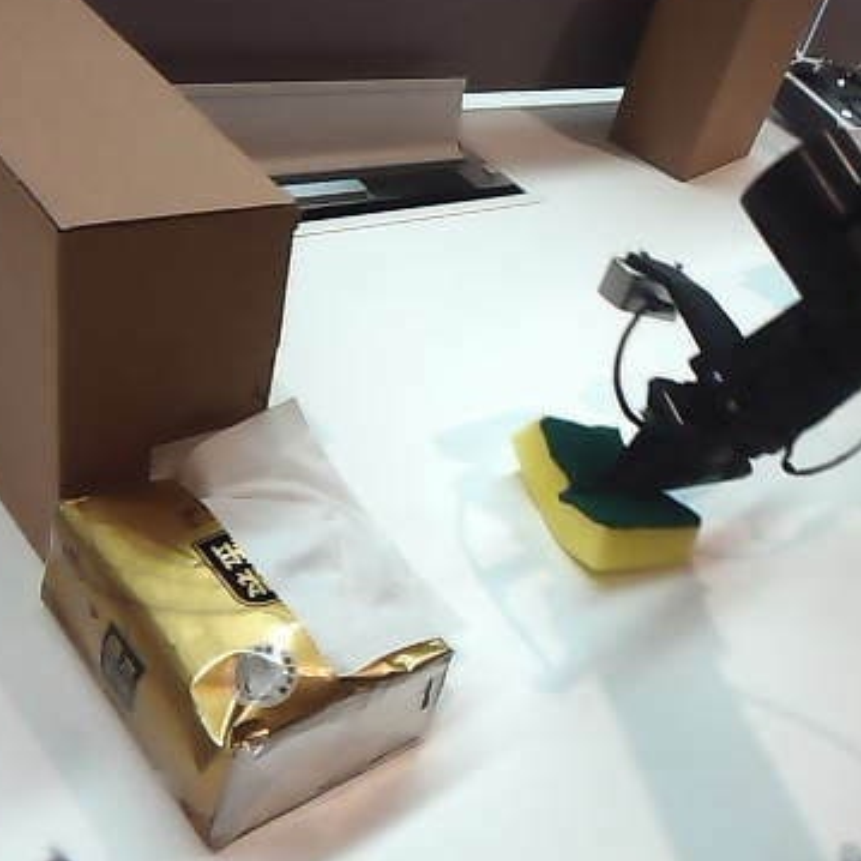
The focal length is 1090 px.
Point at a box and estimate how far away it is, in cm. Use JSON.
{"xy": [73, 248], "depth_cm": 36.2}
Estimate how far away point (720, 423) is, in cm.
55.6
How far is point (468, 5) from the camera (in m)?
0.925
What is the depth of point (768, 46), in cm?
103.5
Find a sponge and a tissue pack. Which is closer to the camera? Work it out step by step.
Sponge: pixel (612, 533), depth ≈ 55.6 cm
Tissue pack: pixel (243, 715), depth ≈ 37.2 cm
Compare the depths: 37.2 < 55.6
Closer to the camera: tissue pack
